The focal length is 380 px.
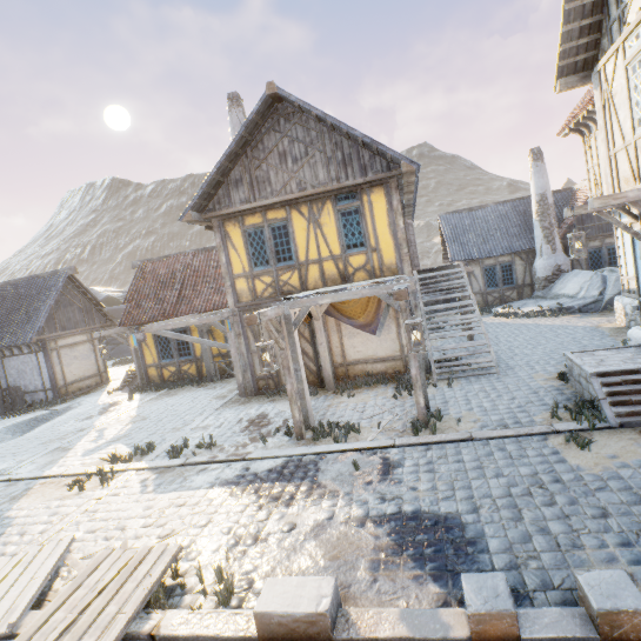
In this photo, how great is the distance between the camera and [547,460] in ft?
19.0

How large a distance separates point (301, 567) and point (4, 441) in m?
13.2

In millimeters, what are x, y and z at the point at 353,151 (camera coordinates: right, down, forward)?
(961, -4863, 10491)

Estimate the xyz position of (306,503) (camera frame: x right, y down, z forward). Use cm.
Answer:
(-20, 284, 603)

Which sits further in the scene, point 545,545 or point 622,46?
point 622,46

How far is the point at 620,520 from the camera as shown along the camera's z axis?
4.35 m

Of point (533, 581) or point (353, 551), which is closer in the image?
point (533, 581)

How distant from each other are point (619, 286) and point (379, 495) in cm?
1540

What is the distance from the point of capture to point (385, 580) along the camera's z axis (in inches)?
168

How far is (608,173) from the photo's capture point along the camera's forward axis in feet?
26.9

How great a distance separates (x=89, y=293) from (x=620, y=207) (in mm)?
21944

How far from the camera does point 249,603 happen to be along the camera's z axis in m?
4.38

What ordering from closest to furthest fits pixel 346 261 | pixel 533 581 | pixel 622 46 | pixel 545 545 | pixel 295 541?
pixel 533 581 < pixel 545 545 < pixel 295 541 < pixel 622 46 < pixel 346 261

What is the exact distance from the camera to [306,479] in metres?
6.77

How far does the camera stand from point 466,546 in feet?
14.7

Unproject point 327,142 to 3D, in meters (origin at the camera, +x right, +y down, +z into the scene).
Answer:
(0.23, -5.17, 10.67)

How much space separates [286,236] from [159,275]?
889 centimetres

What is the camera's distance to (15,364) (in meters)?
18.3

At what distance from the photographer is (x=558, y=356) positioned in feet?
34.6

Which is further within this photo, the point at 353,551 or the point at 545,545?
the point at 353,551

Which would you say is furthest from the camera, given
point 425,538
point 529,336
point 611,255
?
point 611,255

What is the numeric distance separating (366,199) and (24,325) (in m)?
16.3

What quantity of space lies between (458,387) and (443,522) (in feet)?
17.2
